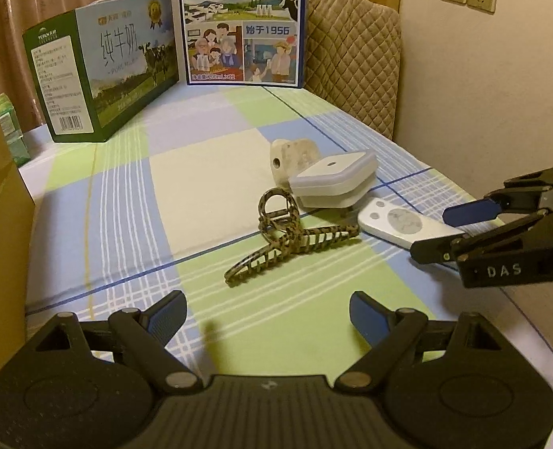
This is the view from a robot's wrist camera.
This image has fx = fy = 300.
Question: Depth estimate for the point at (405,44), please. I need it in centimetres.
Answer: 71.8 centimetres.

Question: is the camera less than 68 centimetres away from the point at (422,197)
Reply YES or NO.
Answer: YES.

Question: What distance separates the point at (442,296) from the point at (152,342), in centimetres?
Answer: 20.7 centimetres.

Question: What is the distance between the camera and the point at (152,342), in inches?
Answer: 2.9 inches.

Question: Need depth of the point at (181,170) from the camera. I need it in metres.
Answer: 0.312 metres.

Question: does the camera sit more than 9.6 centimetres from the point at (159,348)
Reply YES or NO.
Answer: NO.

